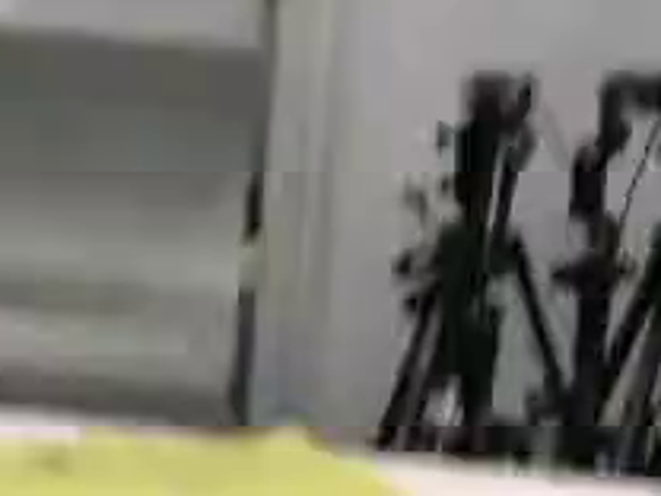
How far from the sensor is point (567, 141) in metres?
1.650

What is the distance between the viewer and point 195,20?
1.125 metres

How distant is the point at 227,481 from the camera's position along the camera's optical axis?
595mm

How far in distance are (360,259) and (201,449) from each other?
40.51 inches

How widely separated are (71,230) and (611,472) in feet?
2.695

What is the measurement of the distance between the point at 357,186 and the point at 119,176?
367 mm

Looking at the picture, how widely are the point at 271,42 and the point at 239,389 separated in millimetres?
334

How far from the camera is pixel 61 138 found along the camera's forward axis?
151.7 centimetres

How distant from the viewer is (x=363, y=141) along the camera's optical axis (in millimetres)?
1640

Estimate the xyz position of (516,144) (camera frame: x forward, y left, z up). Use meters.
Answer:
(1.122, -0.197, 0.108)

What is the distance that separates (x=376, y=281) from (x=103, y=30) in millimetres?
672

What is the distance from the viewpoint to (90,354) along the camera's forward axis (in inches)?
45.14

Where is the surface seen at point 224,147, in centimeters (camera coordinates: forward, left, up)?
(149.9, 14.9, 13.8)

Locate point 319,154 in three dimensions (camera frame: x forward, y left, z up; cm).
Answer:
(160.1, 1.6, 13.8)

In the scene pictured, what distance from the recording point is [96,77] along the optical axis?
1503 mm

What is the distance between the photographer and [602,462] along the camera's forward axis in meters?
1.242

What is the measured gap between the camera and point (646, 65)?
164.0cm
